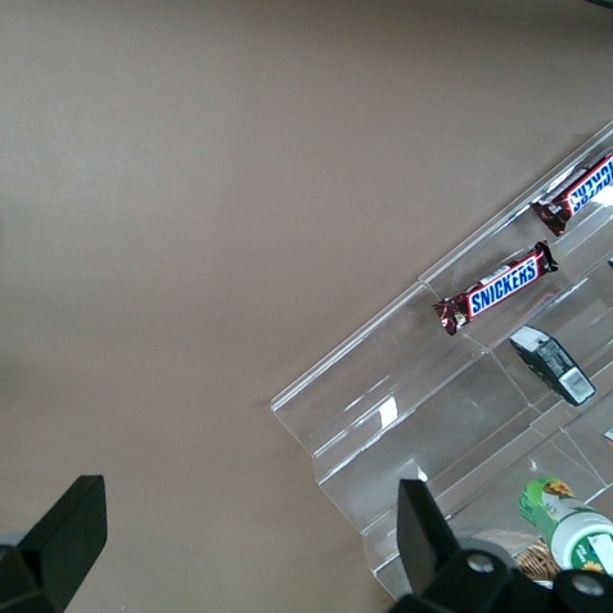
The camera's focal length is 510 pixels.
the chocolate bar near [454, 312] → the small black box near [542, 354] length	3.7 inches
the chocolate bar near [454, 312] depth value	20.9 inches
